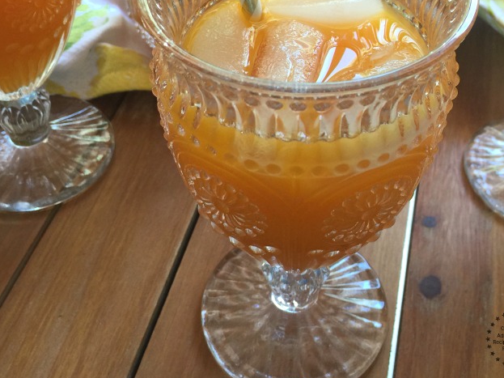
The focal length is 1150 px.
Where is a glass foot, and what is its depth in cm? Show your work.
Position in the image: (294, 335)
Opposite edges: (203, 325), (384, 332)
Apparent size = √((384 - 203)² + (332 - 325)²) = 181 px
Real size ≈ 6.5 cm
Depth = focal length · real size / apparent size = 1150 · 6.5 / 181 = 41.3 cm
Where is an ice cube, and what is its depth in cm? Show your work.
Position in the image: (328, 6)
Opposite edges: (264, 6), (383, 7)
Apparent size = √((383 - 264)² + (7 - 6)²) = 119 px
Real size ≈ 3.8 cm
Depth = focal length · real size / apparent size = 1150 · 3.8 / 119 = 36.7 cm
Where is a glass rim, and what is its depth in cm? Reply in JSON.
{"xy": [315, 86], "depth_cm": 30.5}
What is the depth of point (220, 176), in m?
0.340
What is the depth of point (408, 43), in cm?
35.8
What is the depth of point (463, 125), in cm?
49.2
